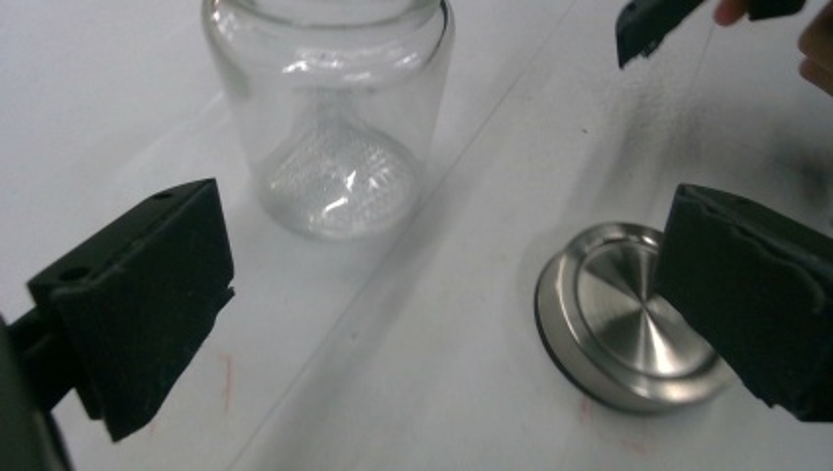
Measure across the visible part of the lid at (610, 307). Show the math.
Physical size ≈ 6.7 cm
Edges: (576, 239), (663, 410)
Size in the image = √((663 − 576)² + (410 − 239)²) = 192 px
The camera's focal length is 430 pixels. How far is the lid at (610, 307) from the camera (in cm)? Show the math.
Distance from the camera = focal length × physical size / size in the image = 430 × 6.7 / 192 = 15.0 cm
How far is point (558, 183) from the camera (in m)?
0.209
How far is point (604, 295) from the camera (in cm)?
15.9
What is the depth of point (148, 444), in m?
0.132
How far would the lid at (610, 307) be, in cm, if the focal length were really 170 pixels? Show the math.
Distance from the camera = focal length × physical size / size in the image = 170 × 6.7 / 192 = 5.9 cm
